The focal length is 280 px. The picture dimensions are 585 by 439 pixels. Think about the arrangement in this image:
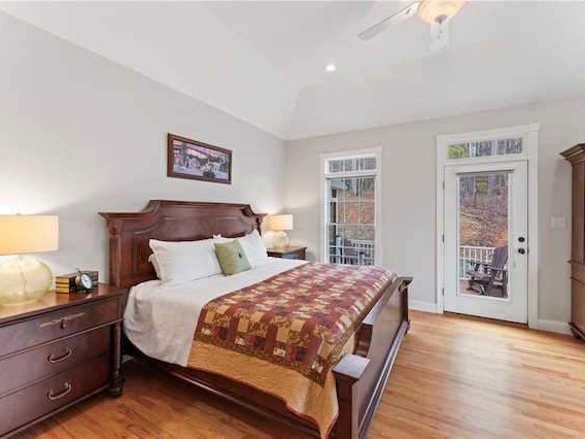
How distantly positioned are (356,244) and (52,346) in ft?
12.2

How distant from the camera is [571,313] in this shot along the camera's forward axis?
2.99 m

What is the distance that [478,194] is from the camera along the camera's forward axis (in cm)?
350

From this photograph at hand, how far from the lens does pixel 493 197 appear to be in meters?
3.41

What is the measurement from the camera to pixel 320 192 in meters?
4.65

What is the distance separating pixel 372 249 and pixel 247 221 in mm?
1992

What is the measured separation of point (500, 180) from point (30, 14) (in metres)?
4.78

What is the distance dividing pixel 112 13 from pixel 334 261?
4.03m

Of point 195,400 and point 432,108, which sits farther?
point 432,108

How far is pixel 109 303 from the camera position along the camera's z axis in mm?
2084

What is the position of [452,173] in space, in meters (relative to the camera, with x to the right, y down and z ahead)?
(2.18, -0.62, 3.63)

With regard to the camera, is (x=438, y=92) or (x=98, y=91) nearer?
(x=98, y=91)

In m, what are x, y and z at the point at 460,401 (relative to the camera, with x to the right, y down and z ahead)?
(1.24, 1.33, 1.95)

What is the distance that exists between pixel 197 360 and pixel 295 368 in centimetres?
76

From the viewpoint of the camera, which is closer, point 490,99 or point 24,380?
point 24,380

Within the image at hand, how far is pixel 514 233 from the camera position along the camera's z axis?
3.30 metres

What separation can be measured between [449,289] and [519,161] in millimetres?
1844

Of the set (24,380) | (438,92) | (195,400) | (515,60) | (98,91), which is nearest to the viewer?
(24,380)

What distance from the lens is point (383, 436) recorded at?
1.66 m

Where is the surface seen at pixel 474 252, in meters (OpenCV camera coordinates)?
(2.44, 0.45, 3.55)

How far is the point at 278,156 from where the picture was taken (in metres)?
4.84

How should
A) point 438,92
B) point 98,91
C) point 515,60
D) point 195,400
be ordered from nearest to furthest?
point 195,400
point 98,91
point 515,60
point 438,92

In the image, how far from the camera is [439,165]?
3.68m
